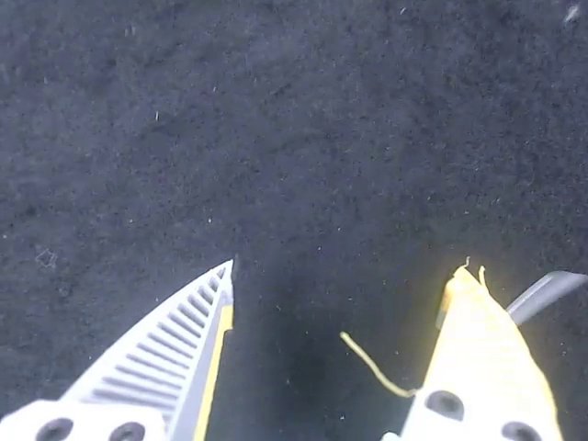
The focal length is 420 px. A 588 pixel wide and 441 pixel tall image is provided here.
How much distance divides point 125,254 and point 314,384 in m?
0.094

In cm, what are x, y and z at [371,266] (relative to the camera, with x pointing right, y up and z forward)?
(3.7, -2.2, 17.6)

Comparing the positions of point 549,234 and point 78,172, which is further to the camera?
point 549,234

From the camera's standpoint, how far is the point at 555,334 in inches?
7.49

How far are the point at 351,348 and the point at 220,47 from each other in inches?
5.28

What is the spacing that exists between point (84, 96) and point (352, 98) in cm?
10.5

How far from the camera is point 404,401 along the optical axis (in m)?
0.182

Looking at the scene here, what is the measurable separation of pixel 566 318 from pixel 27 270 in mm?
229

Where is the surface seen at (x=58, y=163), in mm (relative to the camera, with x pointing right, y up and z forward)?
(-85, 19, 159)

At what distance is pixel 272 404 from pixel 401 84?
0.143 metres

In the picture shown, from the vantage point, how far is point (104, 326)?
163 millimetres

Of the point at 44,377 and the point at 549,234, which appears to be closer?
the point at 44,377

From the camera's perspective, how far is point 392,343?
0.179 m

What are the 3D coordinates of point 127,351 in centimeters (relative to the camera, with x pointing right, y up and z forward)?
(-3.4, -3.0, 9.1)

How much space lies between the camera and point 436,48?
6.95 inches

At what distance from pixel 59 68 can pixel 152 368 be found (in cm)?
12.6

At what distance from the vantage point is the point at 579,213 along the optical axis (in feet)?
0.623

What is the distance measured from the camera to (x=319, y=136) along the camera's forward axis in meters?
0.171

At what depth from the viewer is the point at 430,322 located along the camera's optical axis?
0.595 feet

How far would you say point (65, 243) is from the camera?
0.160 m
